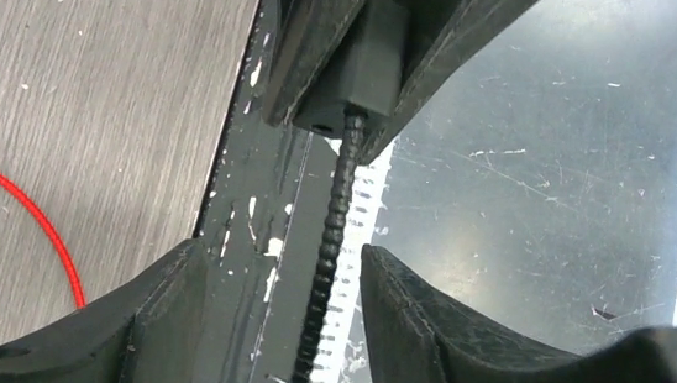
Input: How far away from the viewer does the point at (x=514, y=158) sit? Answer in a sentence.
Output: From the look of it, the point at (x=514, y=158) is 47.0 cm from the camera.
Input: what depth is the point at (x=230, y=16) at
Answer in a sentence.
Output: Relative to the camera, the point at (x=230, y=16) sits at a depth of 37.4 cm.
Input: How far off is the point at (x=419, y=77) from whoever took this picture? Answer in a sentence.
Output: From the look of it, the point at (x=419, y=77) is 13.5 cm from the camera.
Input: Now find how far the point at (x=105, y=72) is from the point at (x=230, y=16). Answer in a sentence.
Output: Measured in 3D, the distance from the point at (x=230, y=16) to the point at (x=105, y=72) is 9.6 cm.
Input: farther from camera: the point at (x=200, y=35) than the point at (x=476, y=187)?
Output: no
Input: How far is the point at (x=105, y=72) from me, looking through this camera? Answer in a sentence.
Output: In camera coordinates, the point at (x=105, y=72) has a depth of 33.8 cm.
